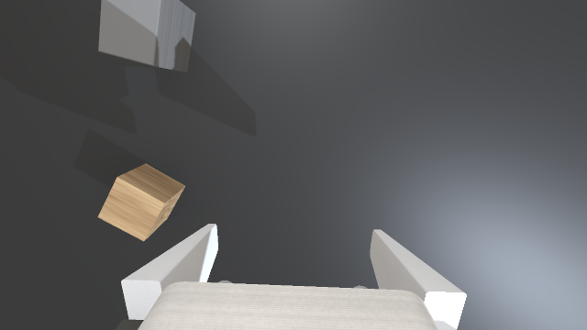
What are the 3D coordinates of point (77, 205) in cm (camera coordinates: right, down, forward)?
(-15.4, 2.9, 18.9)

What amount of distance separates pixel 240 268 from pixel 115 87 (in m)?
0.15

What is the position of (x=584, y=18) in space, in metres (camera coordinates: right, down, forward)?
(0.170, -0.085, 0.154)

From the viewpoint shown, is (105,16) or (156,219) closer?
(105,16)

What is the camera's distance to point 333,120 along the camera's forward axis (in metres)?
0.17

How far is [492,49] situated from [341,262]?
170 mm

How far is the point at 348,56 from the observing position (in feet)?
0.53

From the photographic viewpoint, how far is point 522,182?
181 mm

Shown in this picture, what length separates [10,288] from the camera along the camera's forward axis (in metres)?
0.21

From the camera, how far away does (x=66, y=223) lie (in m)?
0.19

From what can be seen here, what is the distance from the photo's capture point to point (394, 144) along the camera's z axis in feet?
0.57

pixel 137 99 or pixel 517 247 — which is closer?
pixel 137 99

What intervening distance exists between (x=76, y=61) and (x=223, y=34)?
0.306 ft

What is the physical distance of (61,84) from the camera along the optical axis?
16.7 centimetres

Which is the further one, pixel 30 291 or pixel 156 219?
pixel 30 291

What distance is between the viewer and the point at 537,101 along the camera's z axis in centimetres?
16.7

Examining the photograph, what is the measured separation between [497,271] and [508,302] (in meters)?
0.03

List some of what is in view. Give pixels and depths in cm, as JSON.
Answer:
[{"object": "block", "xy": [148, 31], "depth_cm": 12.1}, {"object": "cube", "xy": [140, 201], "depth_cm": 15.5}]
